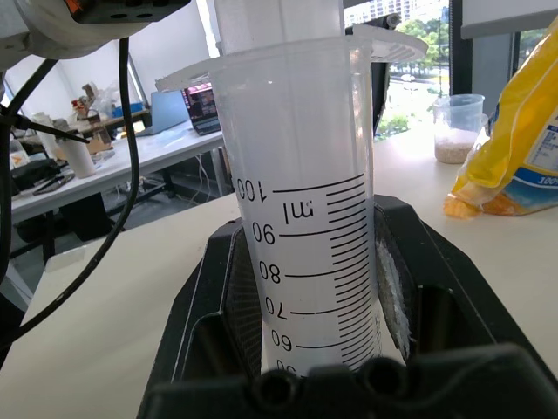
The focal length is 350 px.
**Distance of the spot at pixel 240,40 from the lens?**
Approx. 2.7in

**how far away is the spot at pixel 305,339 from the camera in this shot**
Approx. 3.3in

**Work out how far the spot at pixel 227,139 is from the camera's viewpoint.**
Approx. 3.1in

